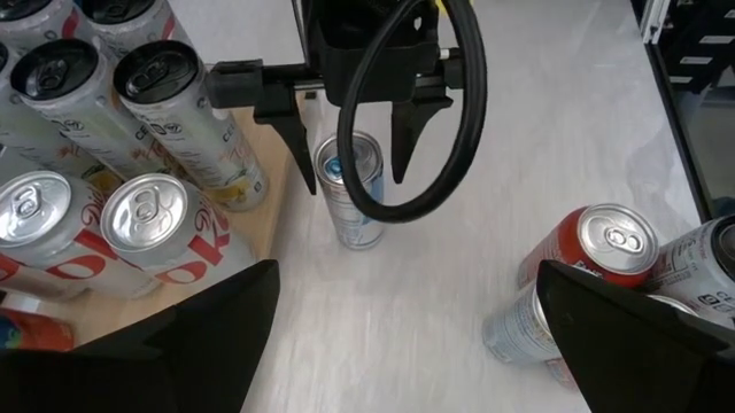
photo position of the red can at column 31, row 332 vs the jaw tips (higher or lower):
Lower.
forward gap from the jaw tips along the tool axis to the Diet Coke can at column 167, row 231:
107 millimetres.
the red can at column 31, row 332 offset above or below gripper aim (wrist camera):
Down by 122 millimetres.
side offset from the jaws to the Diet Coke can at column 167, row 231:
Left by 133 millimetres.
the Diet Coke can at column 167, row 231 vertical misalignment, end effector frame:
Down by 32 millimetres.
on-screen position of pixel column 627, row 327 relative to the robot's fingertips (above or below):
Below.
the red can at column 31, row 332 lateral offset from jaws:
Left by 261 millimetres.
